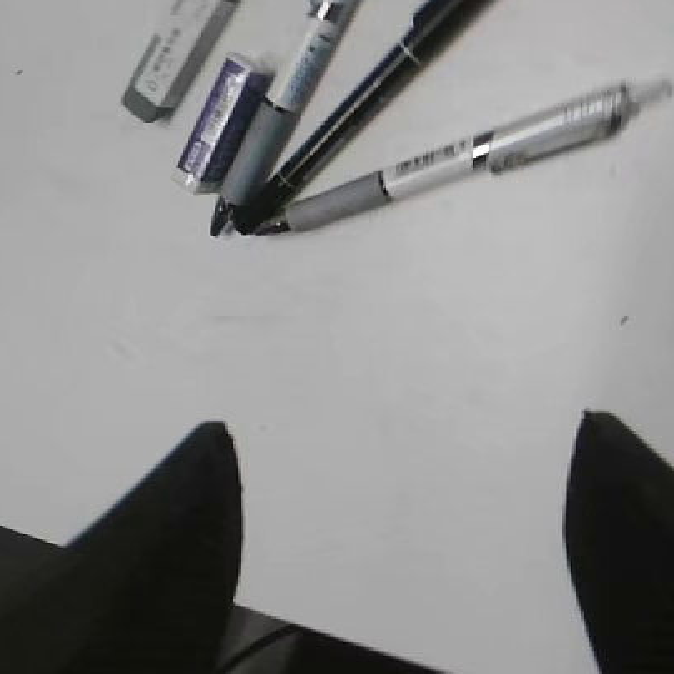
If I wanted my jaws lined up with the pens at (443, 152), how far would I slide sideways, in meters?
right 0.016
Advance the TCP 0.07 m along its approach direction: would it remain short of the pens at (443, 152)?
yep
